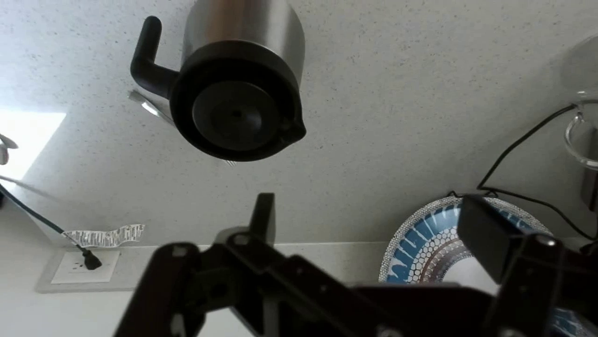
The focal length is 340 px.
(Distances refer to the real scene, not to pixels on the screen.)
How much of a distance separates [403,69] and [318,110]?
0.125m

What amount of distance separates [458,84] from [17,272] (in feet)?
3.011

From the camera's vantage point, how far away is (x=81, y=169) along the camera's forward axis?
548 mm

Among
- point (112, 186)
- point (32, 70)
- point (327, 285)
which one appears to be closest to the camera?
point (327, 285)

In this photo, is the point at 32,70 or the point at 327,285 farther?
the point at 32,70

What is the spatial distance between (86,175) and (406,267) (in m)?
0.563

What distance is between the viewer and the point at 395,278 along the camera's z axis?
60.9cm

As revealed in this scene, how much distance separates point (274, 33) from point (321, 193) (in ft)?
1.086

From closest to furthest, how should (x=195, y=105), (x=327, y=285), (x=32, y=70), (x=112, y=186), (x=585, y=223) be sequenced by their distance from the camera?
1. (x=327, y=285)
2. (x=195, y=105)
3. (x=32, y=70)
4. (x=112, y=186)
5. (x=585, y=223)

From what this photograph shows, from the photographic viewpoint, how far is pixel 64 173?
1.817ft

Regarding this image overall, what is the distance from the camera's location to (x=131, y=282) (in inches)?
27.45

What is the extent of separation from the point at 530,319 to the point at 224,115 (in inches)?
10.80

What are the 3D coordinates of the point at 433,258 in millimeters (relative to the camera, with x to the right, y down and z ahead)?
(234, 156, 606)

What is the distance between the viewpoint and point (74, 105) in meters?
0.465

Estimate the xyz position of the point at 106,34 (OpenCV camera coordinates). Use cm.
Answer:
(-22.8, -15.8, 40.2)

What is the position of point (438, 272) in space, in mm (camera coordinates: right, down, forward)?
(240, 179, 600)

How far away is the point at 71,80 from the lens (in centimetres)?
43.9

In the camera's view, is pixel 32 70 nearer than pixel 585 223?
Yes

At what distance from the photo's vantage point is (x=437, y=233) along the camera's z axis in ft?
2.016

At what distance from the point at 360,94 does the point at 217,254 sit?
39.2cm

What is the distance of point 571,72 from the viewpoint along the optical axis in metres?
0.453

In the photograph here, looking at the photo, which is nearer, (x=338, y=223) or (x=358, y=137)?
(x=358, y=137)

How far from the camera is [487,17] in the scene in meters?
0.405
